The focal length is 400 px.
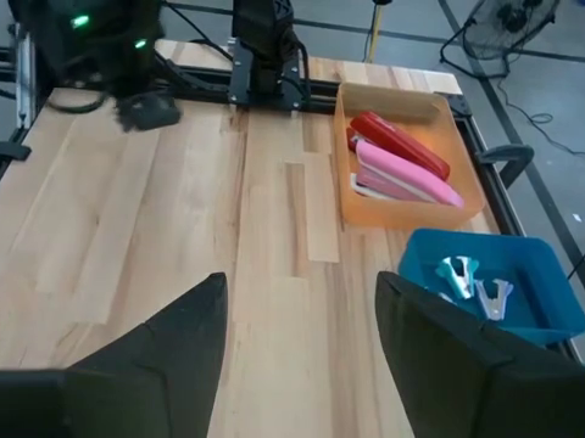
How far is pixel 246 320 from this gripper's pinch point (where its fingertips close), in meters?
0.367

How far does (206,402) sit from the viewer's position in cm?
8.1

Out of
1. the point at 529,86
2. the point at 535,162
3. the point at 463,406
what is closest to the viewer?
the point at 463,406

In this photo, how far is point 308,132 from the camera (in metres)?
0.680

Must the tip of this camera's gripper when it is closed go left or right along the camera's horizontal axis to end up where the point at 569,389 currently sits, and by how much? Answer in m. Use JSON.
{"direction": "right", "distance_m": 0.029}

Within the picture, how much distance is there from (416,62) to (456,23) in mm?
773

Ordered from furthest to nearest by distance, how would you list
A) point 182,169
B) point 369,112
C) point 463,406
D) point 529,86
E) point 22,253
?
point 529,86
point 369,112
point 182,169
point 22,253
point 463,406

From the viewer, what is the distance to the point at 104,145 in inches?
23.16

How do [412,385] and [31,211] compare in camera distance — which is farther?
[31,211]

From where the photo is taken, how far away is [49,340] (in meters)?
0.407

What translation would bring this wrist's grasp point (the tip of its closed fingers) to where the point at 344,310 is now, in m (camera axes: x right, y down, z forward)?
(0.059, 0.093, 0.378)

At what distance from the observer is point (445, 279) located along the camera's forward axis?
0.535m

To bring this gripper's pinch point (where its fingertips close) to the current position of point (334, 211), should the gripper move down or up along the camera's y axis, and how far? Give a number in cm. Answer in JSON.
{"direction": "up", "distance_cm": 3.1}

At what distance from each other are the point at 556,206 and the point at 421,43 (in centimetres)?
150.2

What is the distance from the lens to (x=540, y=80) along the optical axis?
8.793 feet

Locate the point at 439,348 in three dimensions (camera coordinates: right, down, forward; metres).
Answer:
(0.028, 0.024, 0.076)

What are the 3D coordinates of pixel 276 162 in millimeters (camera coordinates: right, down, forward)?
(-27, -89, 624)

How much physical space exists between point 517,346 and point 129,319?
44.0cm

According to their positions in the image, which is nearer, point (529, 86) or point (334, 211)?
point (334, 211)

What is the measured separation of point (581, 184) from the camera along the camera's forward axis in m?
2.069

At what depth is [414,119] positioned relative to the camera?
28.17 inches

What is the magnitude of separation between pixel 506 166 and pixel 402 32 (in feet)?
8.316

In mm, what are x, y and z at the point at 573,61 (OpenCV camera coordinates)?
(1991, -1121, 2917)

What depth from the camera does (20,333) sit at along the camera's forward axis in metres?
0.405

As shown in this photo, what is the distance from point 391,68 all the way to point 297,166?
0.359 metres

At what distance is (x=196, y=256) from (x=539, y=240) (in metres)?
0.435

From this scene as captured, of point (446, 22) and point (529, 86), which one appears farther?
point (446, 22)
